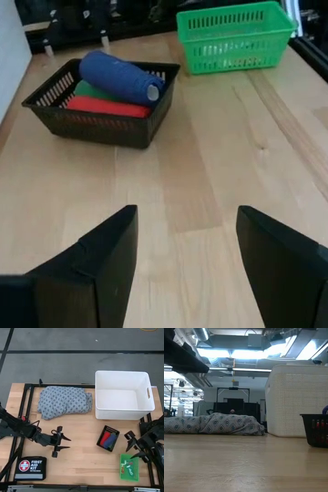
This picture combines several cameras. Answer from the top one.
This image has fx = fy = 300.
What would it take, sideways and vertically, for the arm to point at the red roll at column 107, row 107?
6.8 cm left, 0.5 cm up.
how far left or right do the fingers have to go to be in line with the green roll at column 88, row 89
9.7 cm left.
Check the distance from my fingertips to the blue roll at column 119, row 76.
25.0 cm.
